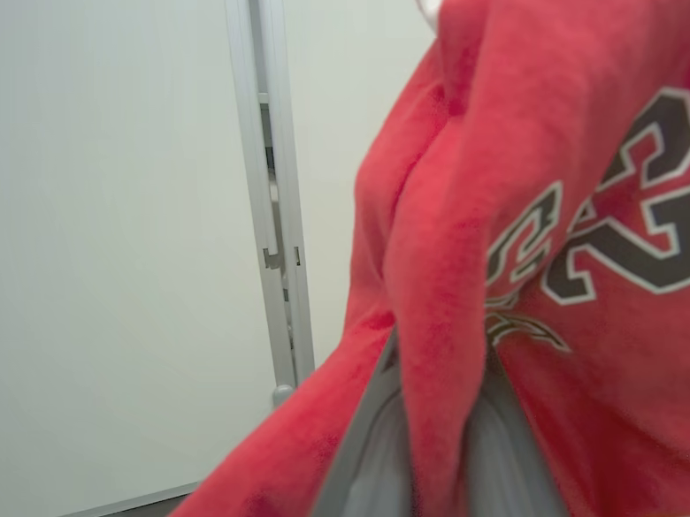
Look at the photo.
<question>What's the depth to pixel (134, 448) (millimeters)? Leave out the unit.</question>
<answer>814</answer>
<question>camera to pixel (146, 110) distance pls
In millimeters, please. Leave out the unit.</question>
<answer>716</answer>
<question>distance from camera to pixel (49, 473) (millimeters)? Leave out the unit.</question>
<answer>793</answer>
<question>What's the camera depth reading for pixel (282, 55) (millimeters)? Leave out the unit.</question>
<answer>730</answer>
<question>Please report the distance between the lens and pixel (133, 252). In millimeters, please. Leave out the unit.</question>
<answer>754</answer>
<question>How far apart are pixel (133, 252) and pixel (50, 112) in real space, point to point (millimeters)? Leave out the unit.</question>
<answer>225</answer>
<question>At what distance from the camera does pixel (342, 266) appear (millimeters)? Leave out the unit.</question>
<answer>819</answer>
